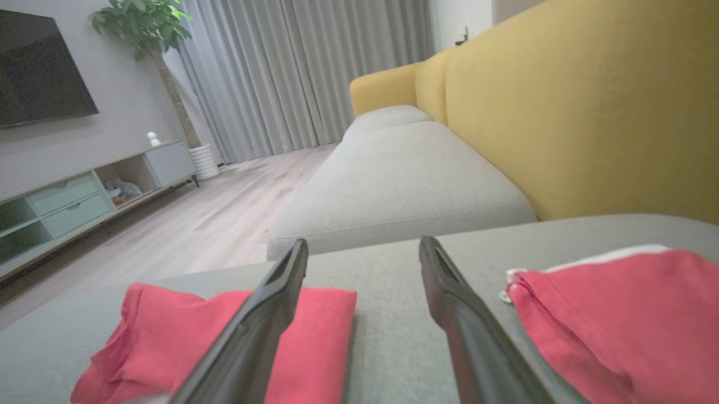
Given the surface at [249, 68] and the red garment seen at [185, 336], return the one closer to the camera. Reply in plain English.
Going with the red garment seen at [185, 336].

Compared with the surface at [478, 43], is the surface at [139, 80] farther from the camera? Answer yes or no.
yes

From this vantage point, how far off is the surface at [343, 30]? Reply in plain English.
Looks like 3.02 meters.

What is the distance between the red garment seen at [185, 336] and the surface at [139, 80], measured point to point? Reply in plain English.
It's about 3.53 meters.

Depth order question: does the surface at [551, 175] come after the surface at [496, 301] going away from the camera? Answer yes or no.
yes

